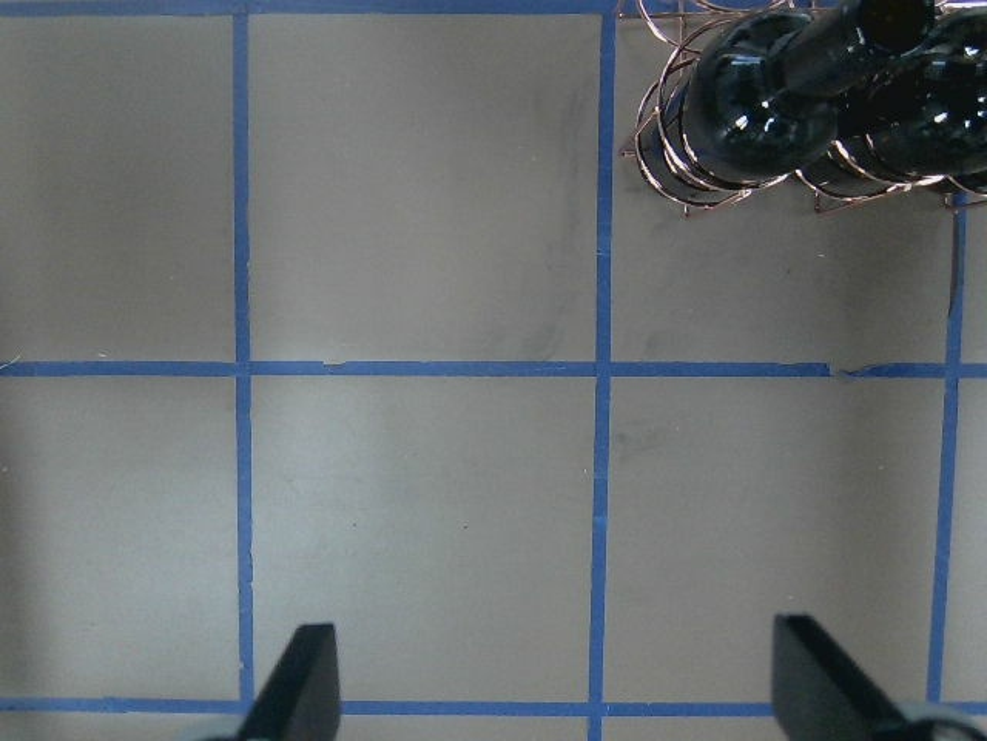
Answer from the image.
up or down in the picture so the gripper points at the bottle at (x=756, y=111) up
Should the hand be moved left or right to match up with the bottle at (x=756, y=111)? right
What's the along-axis gap between the gripper tips and the bottle at (x=756, y=111)? 6.0 inches
